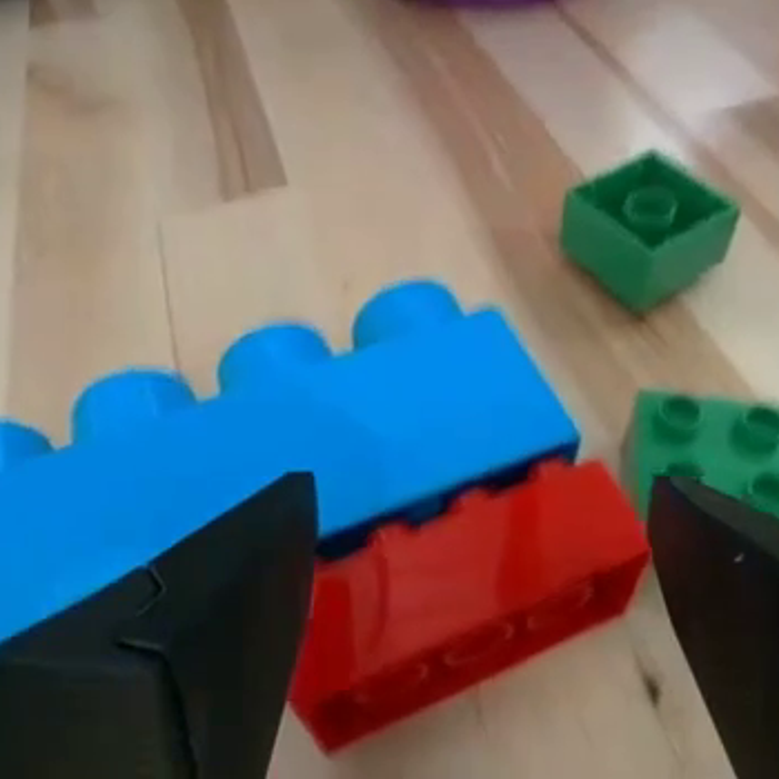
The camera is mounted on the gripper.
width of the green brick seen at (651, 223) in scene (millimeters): 37
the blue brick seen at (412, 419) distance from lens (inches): 5.3
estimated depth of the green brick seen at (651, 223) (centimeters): 18.4
